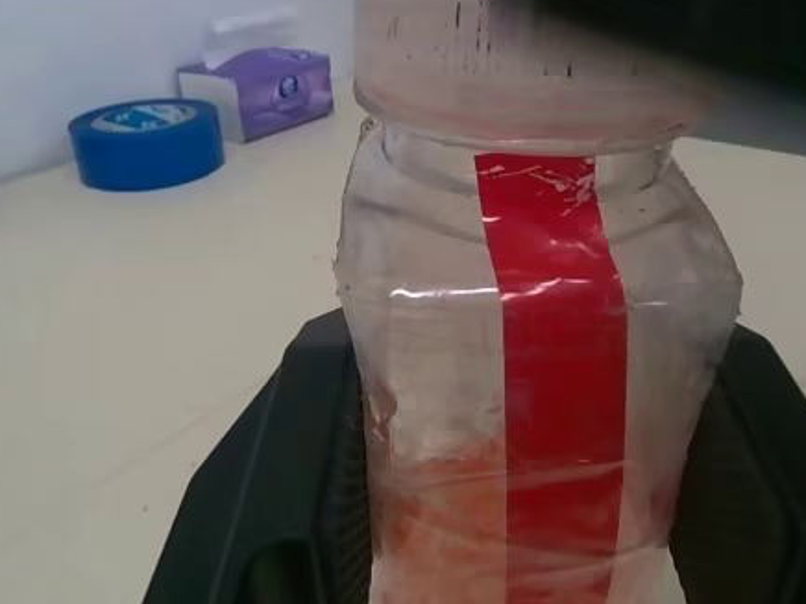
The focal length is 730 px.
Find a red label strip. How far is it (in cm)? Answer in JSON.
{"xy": [559, 279], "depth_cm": 6.2}
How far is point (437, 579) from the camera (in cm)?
7.5
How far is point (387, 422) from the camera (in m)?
0.070
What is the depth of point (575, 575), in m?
0.074
